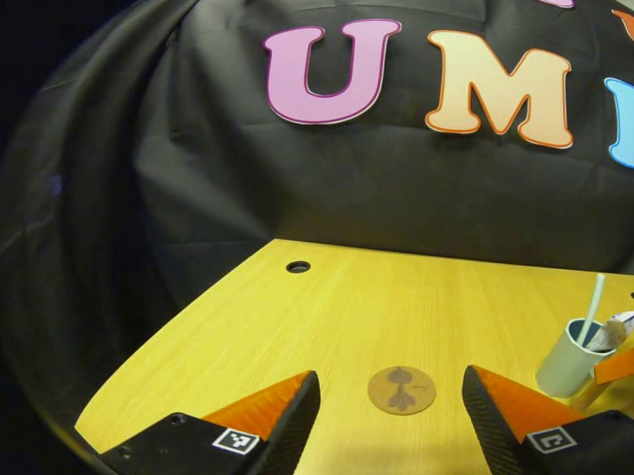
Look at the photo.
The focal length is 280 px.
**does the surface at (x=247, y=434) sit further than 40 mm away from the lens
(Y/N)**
Y

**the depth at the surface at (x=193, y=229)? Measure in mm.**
about 726 mm

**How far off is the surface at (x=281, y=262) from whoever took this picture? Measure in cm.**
about 62.7 cm

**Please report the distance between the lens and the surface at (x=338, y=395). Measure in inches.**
about 10.6 in

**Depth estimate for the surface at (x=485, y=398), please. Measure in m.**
about 0.085 m

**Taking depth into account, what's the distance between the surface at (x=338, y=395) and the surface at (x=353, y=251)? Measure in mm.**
about 436 mm

